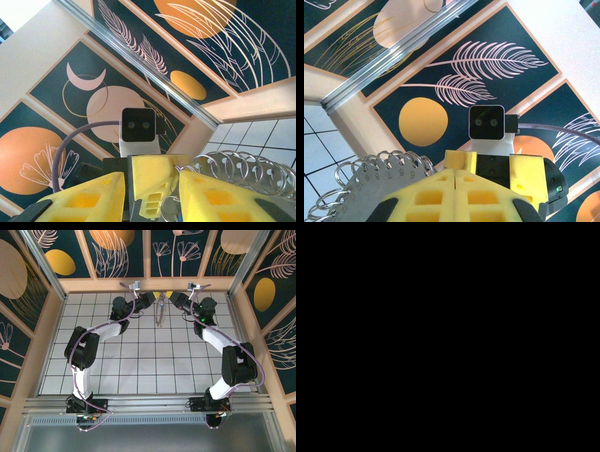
<question>How far back from the lens is the spot at pixel 461,29?</question>
<answer>The camera is separated from the spot at pixel 461,29 by 66.0 cm.</answer>
<question>How far back from the lens is the spot at pixel 572,115?</question>
<answer>The camera is separated from the spot at pixel 572,115 by 64.5 cm.</answer>
<question>How far back from the lens is the spot at pixel 484,97?</question>
<answer>The camera is separated from the spot at pixel 484,97 by 65.8 cm.</answer>
<question>How far back from the lens is the spot at pixel 573,76?</question>
<answer>The camera is separated from the spot at pixel 573,76 by 64.4 cm.</answer>
